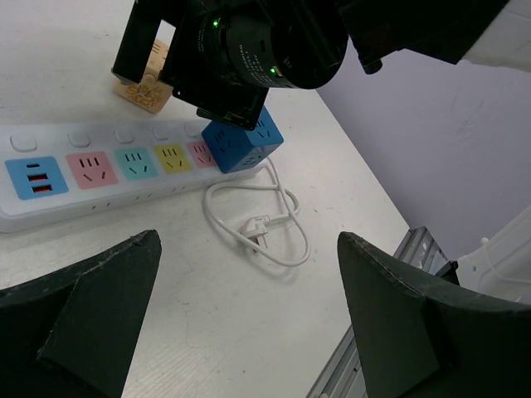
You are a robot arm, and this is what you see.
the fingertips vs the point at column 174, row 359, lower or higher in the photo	higher
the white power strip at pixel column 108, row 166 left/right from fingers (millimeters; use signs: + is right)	-131
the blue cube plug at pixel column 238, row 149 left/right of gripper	left
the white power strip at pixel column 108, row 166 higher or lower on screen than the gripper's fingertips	higher
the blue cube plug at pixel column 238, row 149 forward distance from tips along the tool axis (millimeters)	187
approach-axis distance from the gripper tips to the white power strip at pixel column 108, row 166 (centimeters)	12.6
